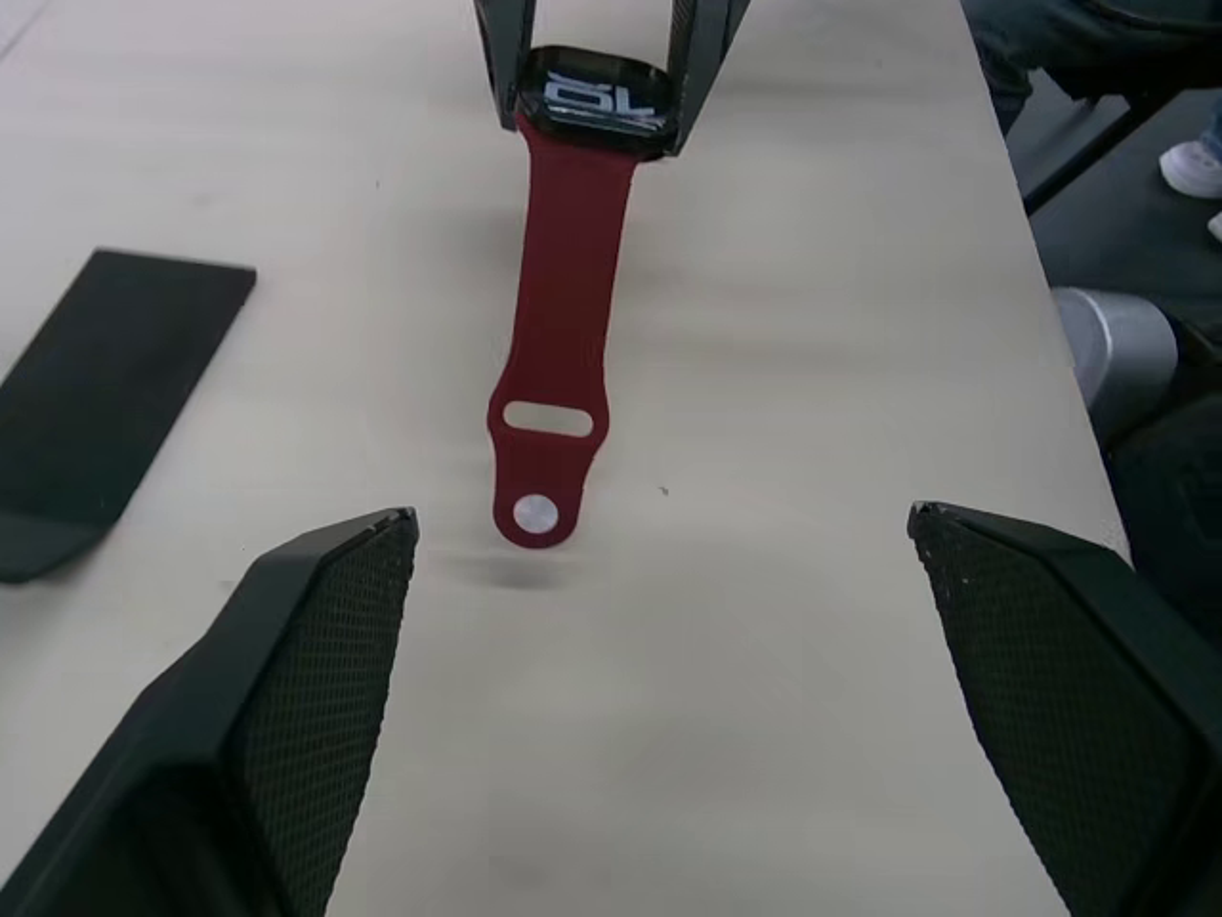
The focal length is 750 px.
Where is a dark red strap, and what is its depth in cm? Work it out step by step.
Position in the image: (579, 182)
Edge pixels: (537, 546), (578, 147)
Apparent span = √((578 - 537)² + (546 - 147)²) = 401 px
Actual span ≈ 8.8 cm
Distance from the camera = focal length · actual span / apparent span = 750 · 8.8 / 401 = 16.5 cm
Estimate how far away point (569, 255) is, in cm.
15.8
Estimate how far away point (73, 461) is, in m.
0.199
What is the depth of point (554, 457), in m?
0.167
